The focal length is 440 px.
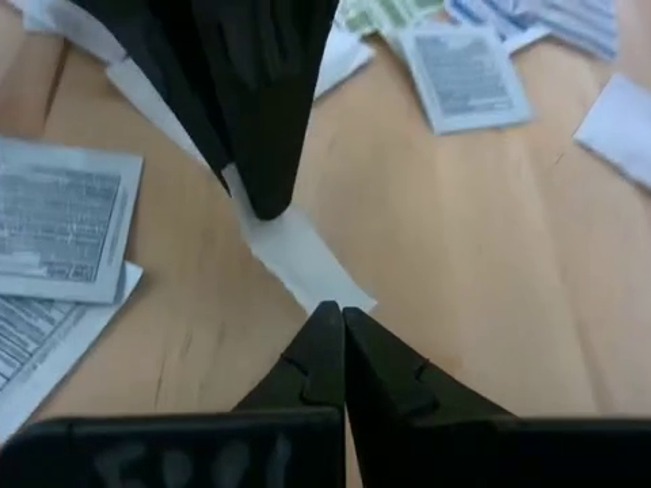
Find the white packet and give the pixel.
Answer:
(327, 293)

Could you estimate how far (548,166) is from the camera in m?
0.175

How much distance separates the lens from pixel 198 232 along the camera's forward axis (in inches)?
5.08

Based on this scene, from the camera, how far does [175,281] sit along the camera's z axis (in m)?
0.121

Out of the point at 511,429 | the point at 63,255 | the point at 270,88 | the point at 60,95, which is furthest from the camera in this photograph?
the point at 60,95

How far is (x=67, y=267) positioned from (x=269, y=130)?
2.60 inches

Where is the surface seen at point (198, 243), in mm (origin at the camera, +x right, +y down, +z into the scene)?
(-37, 0, 127)

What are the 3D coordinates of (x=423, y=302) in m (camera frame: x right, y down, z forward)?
(0.030, 0.018, 0.136)

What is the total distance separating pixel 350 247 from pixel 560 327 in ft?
0.239

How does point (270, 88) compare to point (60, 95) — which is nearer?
point (270, 88)

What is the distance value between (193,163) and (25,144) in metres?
0.050

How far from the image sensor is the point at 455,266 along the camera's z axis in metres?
0.144

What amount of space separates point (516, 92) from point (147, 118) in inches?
5.81

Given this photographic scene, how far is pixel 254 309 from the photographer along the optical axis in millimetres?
123

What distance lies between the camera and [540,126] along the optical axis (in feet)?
0.602

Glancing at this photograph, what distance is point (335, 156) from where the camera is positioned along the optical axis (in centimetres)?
15.3

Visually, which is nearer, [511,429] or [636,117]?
[511,429]

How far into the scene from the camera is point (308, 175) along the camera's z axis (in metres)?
0.147
